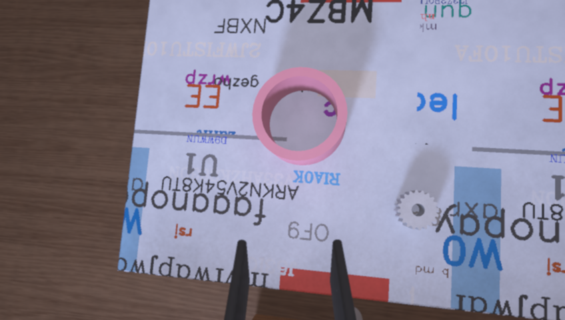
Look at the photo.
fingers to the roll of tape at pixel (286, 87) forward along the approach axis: 0.274 m.
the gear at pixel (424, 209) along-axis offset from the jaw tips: 0.186 m.
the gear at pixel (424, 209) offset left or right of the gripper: Right 0.135 m.
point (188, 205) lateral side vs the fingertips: Left.
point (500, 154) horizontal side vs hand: Right.
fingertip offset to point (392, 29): Right 0.117 m, up 0.028 m, forward 0.322 m.
